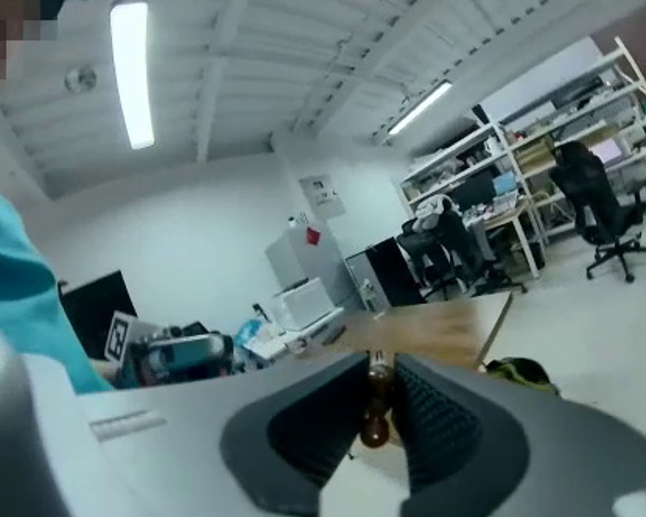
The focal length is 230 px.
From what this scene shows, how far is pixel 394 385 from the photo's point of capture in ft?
0.319

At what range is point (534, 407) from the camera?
4.5 centimetres

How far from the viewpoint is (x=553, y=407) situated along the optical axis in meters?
0.042

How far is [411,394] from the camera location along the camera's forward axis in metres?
0.086
